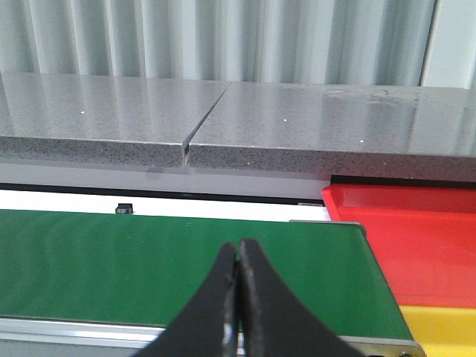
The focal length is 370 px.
(1) To point the jaws dead-on at the yellow tray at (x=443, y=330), how much should they move horizontally and vertically in the tool frame in inches?
Solution: right: 7.0, down: 6.9
(2) Along the line the hand is pointing, how far ahead of the fingertips does the yellow tray lie in inches?
Solution: 6.2
